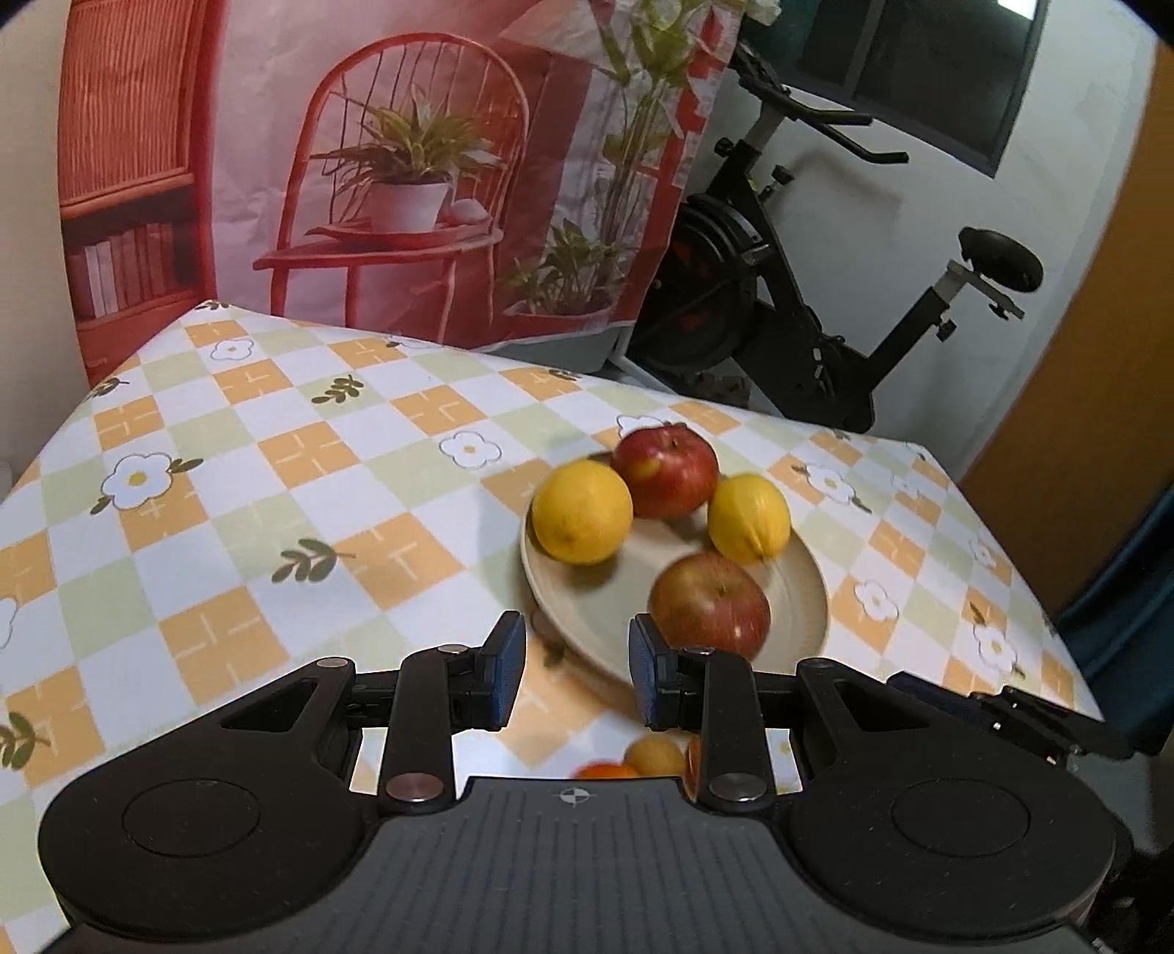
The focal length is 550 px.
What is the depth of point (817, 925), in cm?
3.6
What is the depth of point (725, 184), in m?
1.170
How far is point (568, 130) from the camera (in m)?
0.841
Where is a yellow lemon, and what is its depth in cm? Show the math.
Position in the image: (580, 511)
Endpoints: (545, 550), (619, 476)
Span in pixels = sqrt((619 - 545)^2 + (550 - 476)^2) = 105 px
Physical span ≈ 5.8 cm
Distance = focal length * physical span / span in pixels = 550 * 5.8 / 105 = 30.4 cm
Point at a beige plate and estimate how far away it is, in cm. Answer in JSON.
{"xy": [593, 604], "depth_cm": 30.1}
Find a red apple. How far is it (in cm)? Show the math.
Position in the image: (666, 465)
Endpoints: (648, 428), (688, 513)
Span in pixels = sqrt((688 - 648)^2 + (513 - 428)^2) = 94 px
Physical span ≈ 5.9 cm
Distance = focal length * physical span / span in pixels = 550 * 5.9 / 94 = 34.5 cm
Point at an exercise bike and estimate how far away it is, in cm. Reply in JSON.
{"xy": [703, 312], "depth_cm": 133.7}
